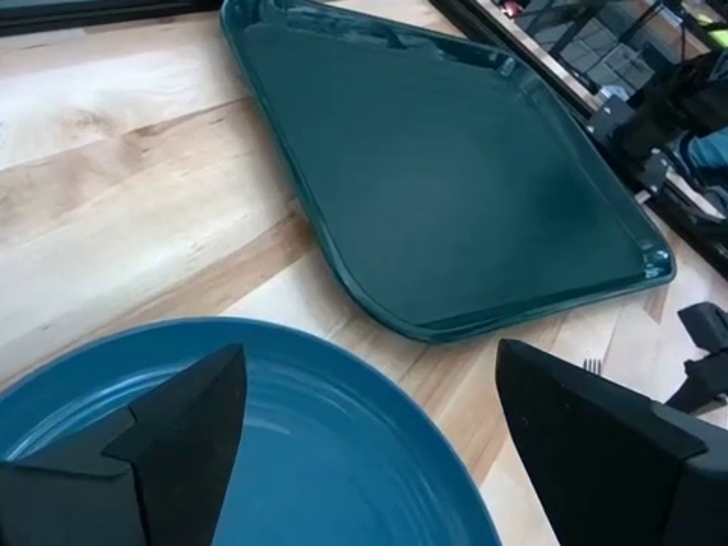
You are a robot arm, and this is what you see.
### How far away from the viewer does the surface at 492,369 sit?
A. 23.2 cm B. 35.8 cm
B

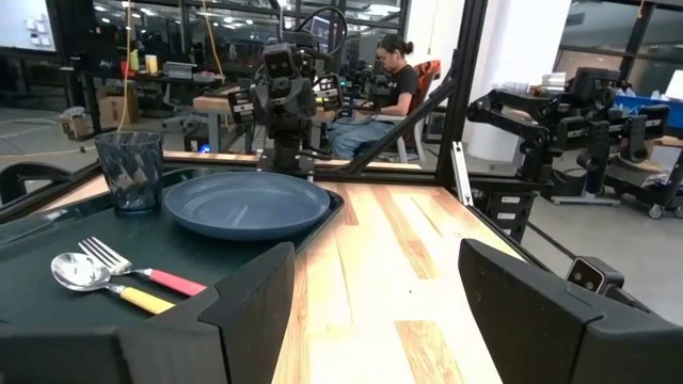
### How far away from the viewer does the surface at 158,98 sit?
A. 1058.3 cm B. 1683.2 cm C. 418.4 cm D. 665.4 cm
C

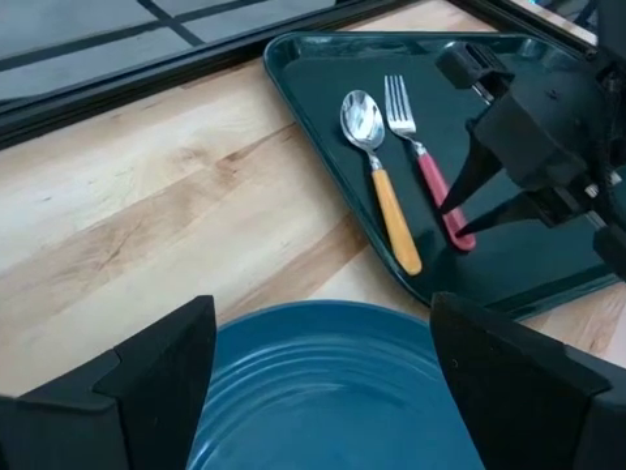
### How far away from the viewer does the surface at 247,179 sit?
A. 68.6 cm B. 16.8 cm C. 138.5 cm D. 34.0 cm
D

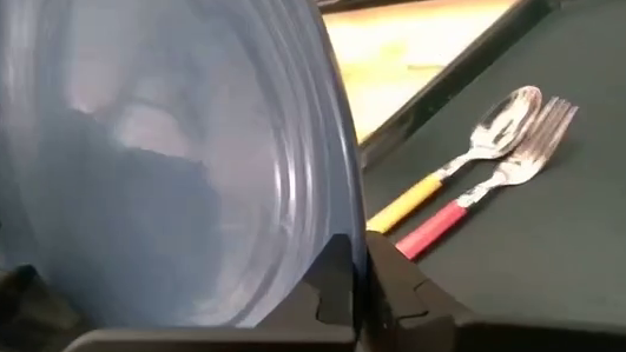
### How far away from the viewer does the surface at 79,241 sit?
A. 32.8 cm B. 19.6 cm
B

